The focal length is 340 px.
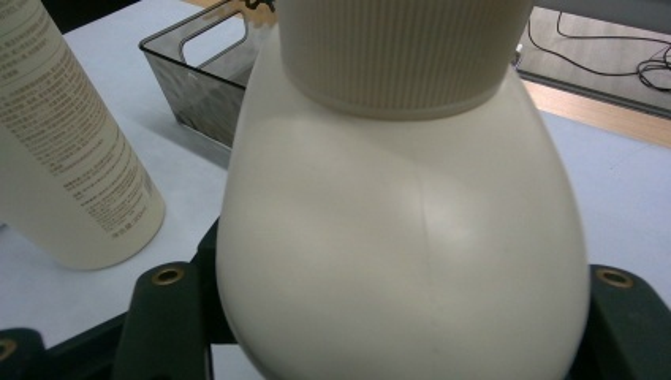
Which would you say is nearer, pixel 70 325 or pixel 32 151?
pixel 32 151

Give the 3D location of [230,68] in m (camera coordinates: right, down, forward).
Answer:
(-0.089, -0.104, 0.293)

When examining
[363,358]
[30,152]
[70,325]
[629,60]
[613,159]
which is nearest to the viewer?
[363,358]

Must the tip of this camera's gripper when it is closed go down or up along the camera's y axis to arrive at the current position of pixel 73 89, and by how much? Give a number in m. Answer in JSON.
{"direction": "up", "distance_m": 0.057}

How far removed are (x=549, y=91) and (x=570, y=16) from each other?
1.943m

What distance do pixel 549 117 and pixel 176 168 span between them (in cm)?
34.8

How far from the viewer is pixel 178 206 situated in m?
0.263

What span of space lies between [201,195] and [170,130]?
0.091 m

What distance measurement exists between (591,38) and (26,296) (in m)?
2.232

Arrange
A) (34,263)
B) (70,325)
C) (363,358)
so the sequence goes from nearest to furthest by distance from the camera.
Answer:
(363,358), (70,325), (34,263)

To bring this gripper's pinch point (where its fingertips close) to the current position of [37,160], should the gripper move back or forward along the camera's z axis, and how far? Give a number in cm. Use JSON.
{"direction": "forward", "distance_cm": 4.9}

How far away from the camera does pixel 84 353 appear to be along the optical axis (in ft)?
0.236

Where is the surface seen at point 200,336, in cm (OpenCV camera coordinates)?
(-2.4, 2.7, 6.2)

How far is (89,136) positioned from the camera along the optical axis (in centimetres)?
17.7

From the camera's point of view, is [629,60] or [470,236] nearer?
[470,236]

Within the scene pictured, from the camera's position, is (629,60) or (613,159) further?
(629,60)

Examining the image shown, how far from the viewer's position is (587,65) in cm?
154.1

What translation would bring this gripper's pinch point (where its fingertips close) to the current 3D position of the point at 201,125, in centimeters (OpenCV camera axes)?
(-12.6, -6.6, 19.1)

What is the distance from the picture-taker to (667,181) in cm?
27.9

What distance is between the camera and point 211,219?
255 mm

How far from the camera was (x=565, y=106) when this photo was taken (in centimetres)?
37.3

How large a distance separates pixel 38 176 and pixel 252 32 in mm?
199

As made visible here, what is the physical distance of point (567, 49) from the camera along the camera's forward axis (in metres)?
1.625

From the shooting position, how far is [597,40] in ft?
5.504

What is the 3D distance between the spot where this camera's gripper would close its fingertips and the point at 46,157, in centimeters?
15.7

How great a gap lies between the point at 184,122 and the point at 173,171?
5.9 cm

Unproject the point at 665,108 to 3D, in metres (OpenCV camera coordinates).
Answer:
(1.302, -0.323, 1.343)
